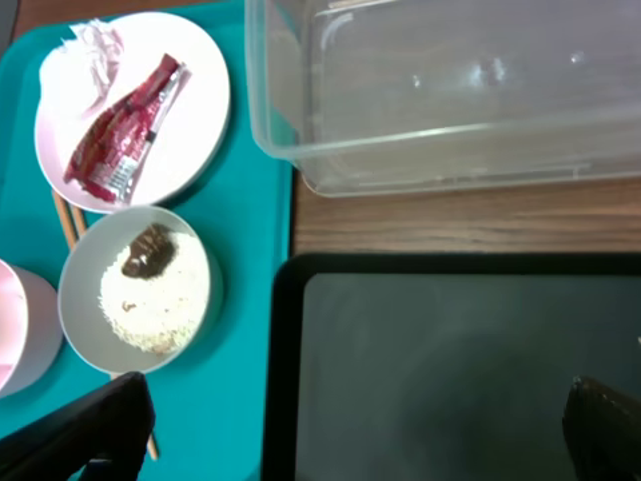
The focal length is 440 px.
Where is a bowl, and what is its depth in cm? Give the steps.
Pixel: (102, 349)
Edges: (88, 230), (181, 353)
Size in the image = √((181 − 88)² + (353 − 230)²) = 154 px
Physical size ≈ 11.5 cm
Depth = focal length × physical size ÷ size in the image = 440 × 11.5 ÷ 154 = 32.9 cm
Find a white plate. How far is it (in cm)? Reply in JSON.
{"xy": [155, 34], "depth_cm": 38.3}
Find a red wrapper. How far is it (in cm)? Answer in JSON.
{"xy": [111, 151], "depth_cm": 36.4}
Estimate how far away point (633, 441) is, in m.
0.072
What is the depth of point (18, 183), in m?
0.402
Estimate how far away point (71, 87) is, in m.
0.374
